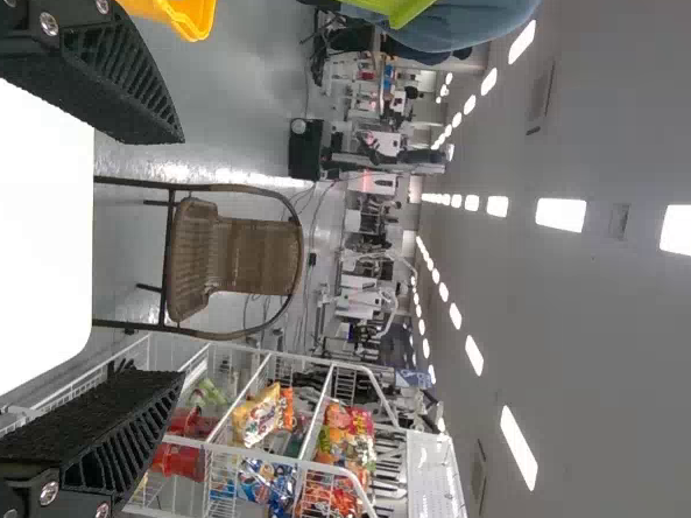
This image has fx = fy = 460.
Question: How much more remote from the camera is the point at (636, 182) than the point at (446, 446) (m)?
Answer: 1.3 m

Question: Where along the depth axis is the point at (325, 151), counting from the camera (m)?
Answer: 4.7 m

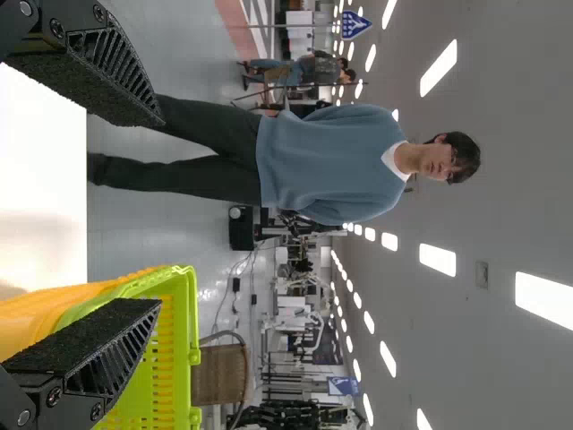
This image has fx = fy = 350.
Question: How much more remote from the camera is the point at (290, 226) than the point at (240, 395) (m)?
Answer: 2.8 m

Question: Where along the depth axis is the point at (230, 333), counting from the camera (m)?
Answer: 1.8 m

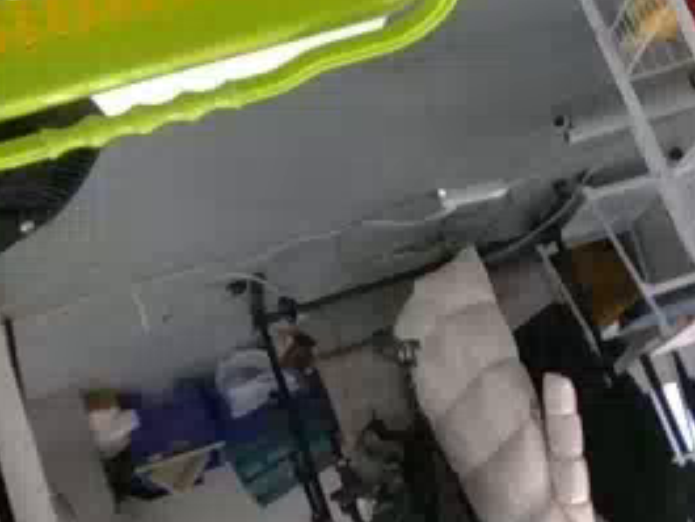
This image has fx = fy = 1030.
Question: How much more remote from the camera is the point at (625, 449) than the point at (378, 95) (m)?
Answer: 0.7 m

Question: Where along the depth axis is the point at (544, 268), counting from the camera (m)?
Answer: 4.1 m

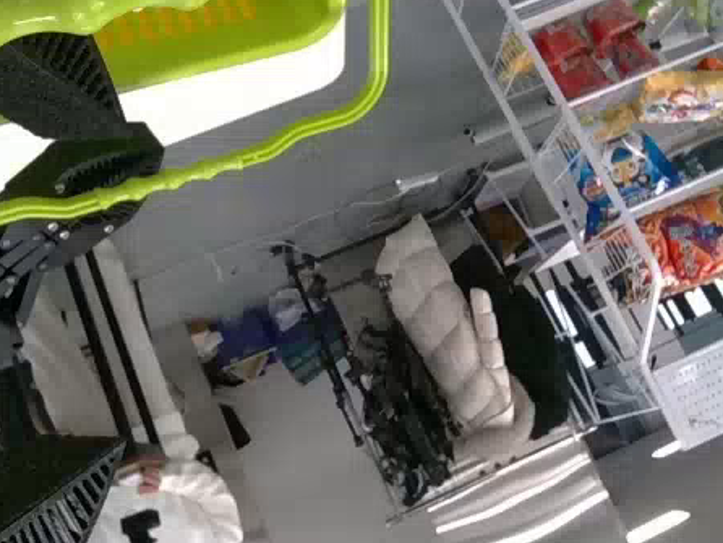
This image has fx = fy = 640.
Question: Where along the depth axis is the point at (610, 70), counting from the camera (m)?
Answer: 1.7 m

